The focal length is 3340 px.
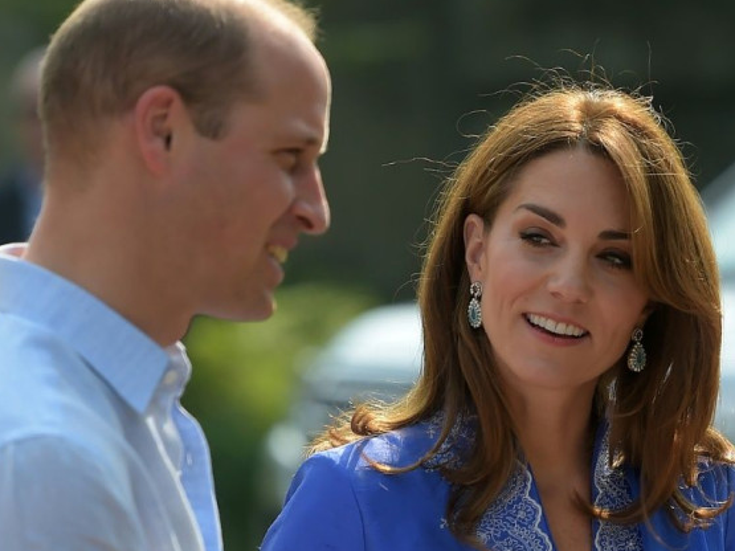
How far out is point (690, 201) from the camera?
5.78 meters

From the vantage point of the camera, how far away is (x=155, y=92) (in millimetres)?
4425

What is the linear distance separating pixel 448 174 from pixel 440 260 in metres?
0.72

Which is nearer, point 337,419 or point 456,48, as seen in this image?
point 337,419

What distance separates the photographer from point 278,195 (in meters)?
4.68

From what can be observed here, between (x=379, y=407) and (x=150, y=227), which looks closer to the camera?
(x=150, y=227)

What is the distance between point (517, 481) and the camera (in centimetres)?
560

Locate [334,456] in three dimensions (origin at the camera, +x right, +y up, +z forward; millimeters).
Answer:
(-54, -295, 5446)

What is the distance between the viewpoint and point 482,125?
24855 millimetres

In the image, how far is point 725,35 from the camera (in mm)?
24524

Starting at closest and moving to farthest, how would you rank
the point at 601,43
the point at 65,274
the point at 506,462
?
the point at 65,274
the point at 506,462
the point at 601,43

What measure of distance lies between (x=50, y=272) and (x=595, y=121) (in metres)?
1.62

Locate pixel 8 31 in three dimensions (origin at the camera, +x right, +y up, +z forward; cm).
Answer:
(-271, 184, 2521)

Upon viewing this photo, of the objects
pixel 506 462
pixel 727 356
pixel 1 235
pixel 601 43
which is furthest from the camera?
pixel 601 43

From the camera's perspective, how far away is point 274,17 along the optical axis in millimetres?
4733

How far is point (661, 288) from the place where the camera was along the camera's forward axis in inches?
222

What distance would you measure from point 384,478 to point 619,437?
66cm

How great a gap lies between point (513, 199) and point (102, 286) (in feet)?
4.77

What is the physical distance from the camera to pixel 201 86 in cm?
448

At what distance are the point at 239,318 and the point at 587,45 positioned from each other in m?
20.1

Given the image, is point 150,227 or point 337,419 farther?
point 337,419

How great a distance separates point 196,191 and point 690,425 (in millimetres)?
1677

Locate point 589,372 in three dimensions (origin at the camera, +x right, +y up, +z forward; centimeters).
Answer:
(38, -17, 568)
